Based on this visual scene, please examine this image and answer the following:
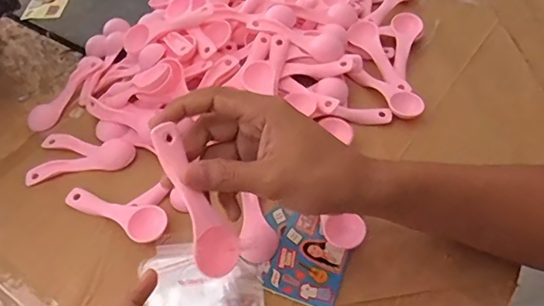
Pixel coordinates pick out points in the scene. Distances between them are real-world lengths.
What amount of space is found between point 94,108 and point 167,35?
0.115 m

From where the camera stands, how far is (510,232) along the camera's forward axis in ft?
1.285

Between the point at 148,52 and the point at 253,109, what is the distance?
0.838 ft

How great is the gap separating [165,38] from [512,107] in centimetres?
40.1

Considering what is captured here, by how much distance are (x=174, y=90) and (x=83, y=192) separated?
5.30 inches

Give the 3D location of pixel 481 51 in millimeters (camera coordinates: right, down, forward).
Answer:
(252, -122, 581)

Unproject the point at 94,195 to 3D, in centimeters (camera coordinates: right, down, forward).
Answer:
(-17.3, 4.1, 46.9)

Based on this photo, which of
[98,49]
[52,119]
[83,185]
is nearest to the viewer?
[83,185]

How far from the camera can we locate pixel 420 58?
568 millimetres

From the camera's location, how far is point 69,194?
0.472 meters

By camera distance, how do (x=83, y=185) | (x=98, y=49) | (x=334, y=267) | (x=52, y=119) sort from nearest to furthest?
(x=334, y=267) < (x=83, y=185) < (x=52, y=119) < (x=98, y=49)

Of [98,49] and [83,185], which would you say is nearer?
[83,185]

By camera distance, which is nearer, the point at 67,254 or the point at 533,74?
the point at 67,254

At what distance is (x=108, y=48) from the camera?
616 mm

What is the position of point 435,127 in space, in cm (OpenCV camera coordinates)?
(17.4, -2.7, 51.2)

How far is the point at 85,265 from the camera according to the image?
1.402 ft

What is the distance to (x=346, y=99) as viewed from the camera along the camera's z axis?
52.0 cm

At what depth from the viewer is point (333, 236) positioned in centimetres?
42.0

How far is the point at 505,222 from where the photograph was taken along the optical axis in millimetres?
388

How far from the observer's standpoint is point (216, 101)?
0.332 m

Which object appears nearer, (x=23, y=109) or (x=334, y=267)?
(x=334, y=267)

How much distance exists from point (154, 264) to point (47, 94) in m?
0.297

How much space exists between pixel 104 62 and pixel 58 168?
15.8 centimetres
